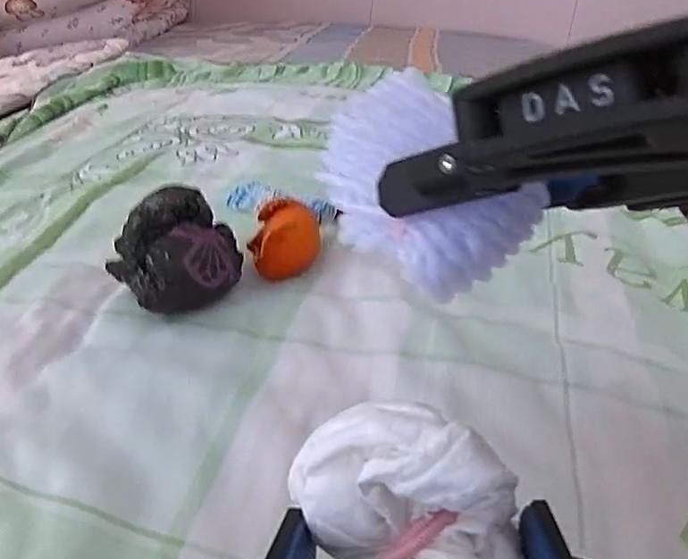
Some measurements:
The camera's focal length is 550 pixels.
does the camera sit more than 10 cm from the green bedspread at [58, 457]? Yes
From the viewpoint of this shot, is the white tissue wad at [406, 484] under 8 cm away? No
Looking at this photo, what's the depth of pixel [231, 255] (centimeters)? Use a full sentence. The distance from the camera to pixel [231, 255] is 31.1 cm.
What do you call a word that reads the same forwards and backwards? A palindrome
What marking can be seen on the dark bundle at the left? It has a purple design that looks like a butterfly wing.
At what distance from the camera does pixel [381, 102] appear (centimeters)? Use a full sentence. The camera's distance to pixel [381, 102] comes out to 19.1 cm.
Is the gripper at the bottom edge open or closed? Partly open, around a white bundle
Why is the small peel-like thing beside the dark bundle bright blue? It isn't blue; it's orange.
